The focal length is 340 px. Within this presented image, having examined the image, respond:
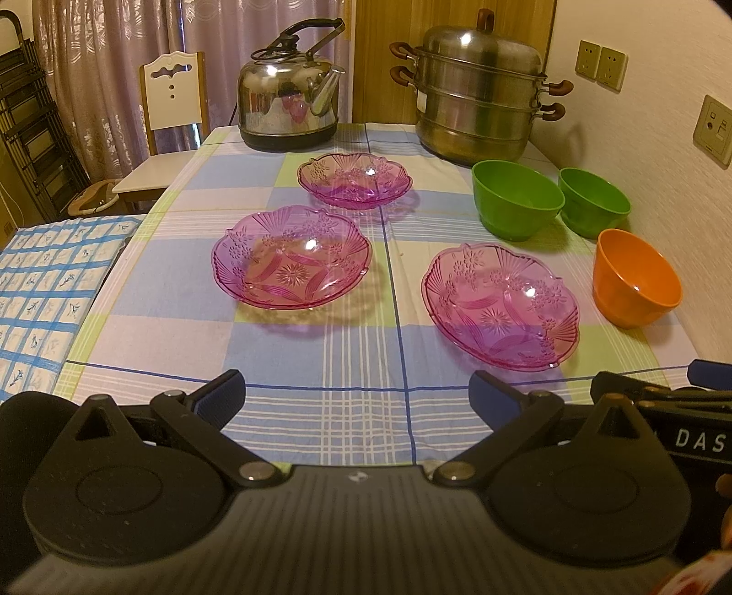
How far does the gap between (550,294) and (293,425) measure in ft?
1.031

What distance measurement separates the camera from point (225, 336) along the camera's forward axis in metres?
0.336

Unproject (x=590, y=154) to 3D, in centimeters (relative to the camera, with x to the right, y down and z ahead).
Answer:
(50.9, -29.7, 57.3)

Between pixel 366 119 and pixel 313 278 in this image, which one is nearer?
pixel 313 278

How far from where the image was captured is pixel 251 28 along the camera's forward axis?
3.934 ft

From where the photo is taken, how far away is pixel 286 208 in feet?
1.430

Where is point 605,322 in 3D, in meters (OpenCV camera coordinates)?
(0.325, 0.042, 0.359)

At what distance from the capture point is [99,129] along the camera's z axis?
1435 mm

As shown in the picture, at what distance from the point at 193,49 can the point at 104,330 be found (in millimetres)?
1577

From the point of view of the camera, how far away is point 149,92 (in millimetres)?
1273

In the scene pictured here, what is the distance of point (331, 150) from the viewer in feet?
2.192

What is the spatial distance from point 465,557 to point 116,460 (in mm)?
69

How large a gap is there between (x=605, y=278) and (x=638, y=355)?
11.4 centimetres

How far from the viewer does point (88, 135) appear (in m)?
1.447

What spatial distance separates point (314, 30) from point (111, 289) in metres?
1.474

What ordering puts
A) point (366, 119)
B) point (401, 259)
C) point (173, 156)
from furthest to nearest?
point (173, 156) > point (366, 119) > point (401, 259)

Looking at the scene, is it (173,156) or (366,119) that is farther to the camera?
(173,156)

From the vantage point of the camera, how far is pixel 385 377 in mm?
314

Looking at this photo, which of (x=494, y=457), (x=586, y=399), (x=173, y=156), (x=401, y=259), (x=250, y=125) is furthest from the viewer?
(x=173, y=156)

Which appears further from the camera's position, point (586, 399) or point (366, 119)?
point (366, 119)

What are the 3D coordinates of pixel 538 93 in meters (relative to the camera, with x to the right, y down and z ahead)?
(0.351, -0.382, 0.511)

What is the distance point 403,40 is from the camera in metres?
0.643

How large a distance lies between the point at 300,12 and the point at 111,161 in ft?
4.588
